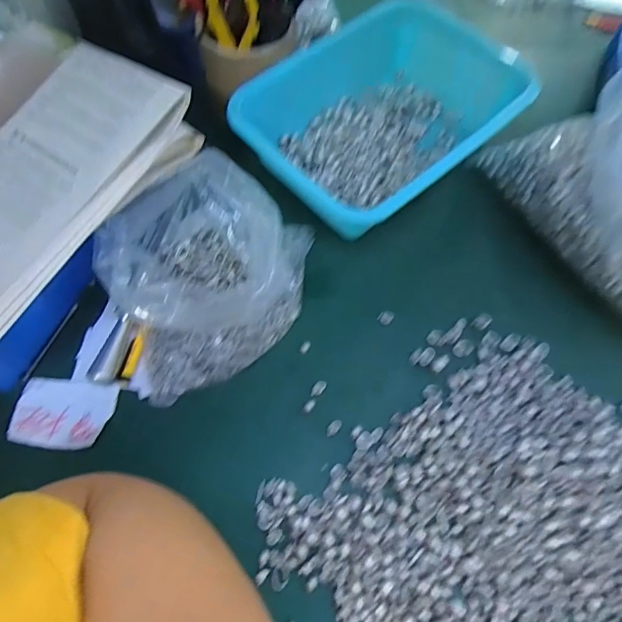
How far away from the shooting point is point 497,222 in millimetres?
461

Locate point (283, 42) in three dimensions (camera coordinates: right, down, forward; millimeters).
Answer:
(-27, -260, 447)

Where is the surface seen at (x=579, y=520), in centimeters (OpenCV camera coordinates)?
(19.1, 14.9, 32.9)

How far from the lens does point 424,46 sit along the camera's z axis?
1.719ft

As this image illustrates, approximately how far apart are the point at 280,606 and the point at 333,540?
56 mm

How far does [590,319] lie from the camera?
41.6 centimetres

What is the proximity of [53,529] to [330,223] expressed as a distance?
342 millimetres

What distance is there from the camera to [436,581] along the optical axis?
1.057ft

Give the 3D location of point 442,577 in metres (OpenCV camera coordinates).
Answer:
(0.093, 0.187, 0.324)

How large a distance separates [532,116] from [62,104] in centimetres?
50.9

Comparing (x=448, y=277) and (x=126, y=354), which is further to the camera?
(x=448, y=277)

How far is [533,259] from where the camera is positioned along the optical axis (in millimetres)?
444

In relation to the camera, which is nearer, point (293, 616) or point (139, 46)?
point (293, 616)

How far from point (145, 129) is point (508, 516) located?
1.275 ft

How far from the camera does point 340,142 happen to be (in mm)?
485

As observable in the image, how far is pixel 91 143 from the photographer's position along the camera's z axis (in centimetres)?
33.8

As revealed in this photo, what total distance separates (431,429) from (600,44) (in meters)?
0.552

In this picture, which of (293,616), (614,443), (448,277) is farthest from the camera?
(448,277)

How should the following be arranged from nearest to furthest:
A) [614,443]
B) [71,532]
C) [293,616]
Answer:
1. [71,532]
2. [293,616]
3. [614,443]

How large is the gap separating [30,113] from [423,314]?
0.363 metres

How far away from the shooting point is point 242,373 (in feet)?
1.283

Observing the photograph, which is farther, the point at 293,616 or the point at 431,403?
the point at 431,403

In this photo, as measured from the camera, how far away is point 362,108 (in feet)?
1.682
